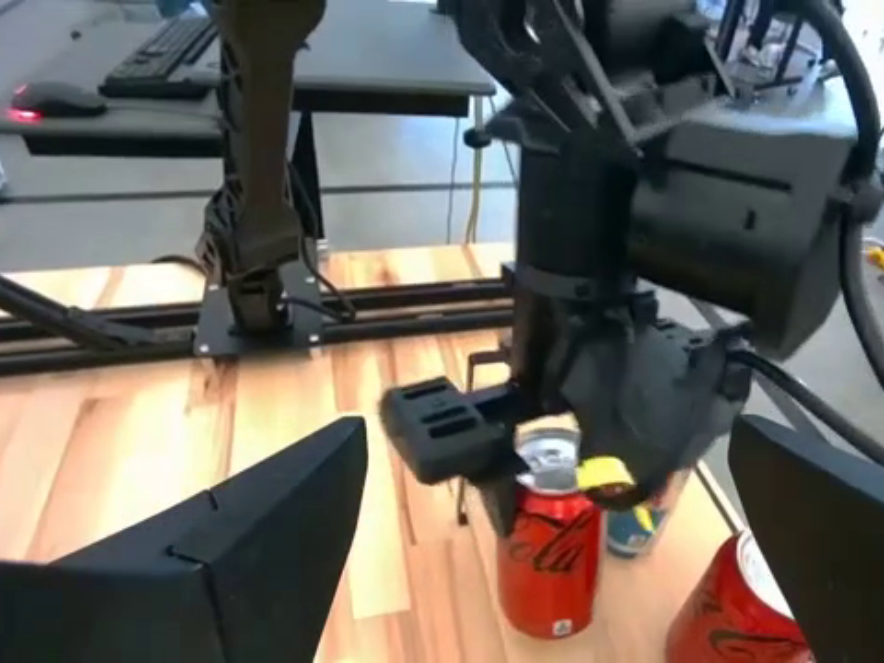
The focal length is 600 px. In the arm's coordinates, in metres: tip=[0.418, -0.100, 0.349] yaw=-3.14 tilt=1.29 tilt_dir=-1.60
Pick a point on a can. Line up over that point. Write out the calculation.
Can: pixel (551, 549)
Going straight down, the gripper lands: below the picture
Gap right in the picture ≈ 0.037 m
Gap up in the picture ≈ 0.113 m
Picture right, in the arm's axes = (cos(yaw), sin(yaw)) = (cos(-3.14), sin(-3.14)) = (-1.000, -0.002)
Picture up, in the arm's axes = (-sin(yaw), cos(yaw)) = (0.002, -1.000)
Move = gap right * picture right + gap up * picture up = 0.037 * (-1.000, -0.002) + 0.113 * (0.002, -1.000) = (-0.037, -0.113) m
Goal = tip + move = (0.418, -0.100) + (-0.037, -0.113) = (0.381, -0.213) m
Length of the move = sqrt((-0.037)^2 + (-0.113)^2) = 0.119 m
Lined up to begin with (within 0.02 m)? 0.119 >= 0.02, so no
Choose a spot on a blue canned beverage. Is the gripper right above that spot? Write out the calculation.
Blue canned beverage: pixel (628, 536)
Going straight down, the gripper lands: below the picture
Gap right in the picture ≈ 0.107 m
Gap up in the picture ≈ 0.175 m
Picture right, in the arm's axes = (cos(yaw), sin(yaw)) = (cos(-3.14), sin(-3.14)) = (-1.000, -0.002)
Picture up, in the arm's axes = (-sin(yaw), cos(yaw)) = (0.002, -1.000)
Move = gap right * picture right + gap up * picture up = 0.107 * (-1.000, -0.002) + 0.175 * (0.002, -1.000) = (-0.107, -0.175) m
Goal = tip + move = (0.418, -0.100) + (-0.107, -0.175) = (0.311, -0.275) m
Length of the move = sqrt((-0.107)^2 + (-0.175)^2) = 0.205 m
Lined up (within 0.02 m)? 0.205 >= 0.02, so no
